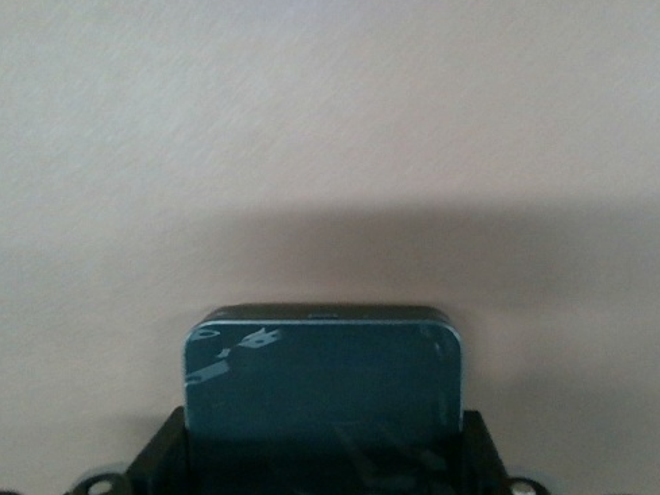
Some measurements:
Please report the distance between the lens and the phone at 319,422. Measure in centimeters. about 13.9 centimeters
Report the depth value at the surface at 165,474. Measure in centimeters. about 13.0 centimeters
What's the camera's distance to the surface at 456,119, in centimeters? about 14.9 centimeters
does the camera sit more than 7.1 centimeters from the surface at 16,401 yes
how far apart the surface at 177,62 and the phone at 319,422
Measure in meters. about 0.108 meters
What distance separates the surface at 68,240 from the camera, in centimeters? about 15.8 centimeters
